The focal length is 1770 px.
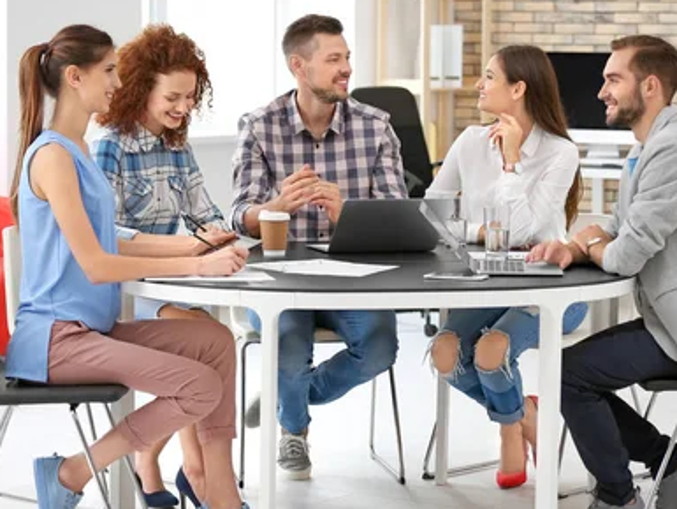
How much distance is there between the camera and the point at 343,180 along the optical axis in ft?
16.1

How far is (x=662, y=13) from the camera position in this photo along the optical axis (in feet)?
29.1

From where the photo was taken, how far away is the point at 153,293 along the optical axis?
12.6ft

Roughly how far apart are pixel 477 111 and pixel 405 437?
420cm

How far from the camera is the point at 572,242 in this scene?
165 inches

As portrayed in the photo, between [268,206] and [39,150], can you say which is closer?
[39,150]

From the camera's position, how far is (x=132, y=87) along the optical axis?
4356mm

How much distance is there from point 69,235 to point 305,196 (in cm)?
85

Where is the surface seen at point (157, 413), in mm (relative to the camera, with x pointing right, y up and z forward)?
(-396, -346, 3884)

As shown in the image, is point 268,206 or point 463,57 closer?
point 268,206

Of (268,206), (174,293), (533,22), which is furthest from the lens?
(533,22)

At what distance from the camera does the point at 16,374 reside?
388 cm

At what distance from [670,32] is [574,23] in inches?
21.3

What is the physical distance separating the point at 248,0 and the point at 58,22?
1766mm

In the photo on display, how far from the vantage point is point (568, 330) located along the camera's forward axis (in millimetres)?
4376

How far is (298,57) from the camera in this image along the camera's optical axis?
15.8 feet

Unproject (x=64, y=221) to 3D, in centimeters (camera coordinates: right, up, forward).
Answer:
(-59, 7, 381)

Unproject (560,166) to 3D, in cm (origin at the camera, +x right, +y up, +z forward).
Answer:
(58, 23, 465)

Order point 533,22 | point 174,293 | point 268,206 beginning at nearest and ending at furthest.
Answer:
point 174,293
point 268,206
point 533,22

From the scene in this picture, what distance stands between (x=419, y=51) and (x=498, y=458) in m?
4.18

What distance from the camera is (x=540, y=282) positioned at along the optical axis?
3.88m

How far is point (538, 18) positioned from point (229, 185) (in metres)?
2.08

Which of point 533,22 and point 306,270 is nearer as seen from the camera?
point 306,270
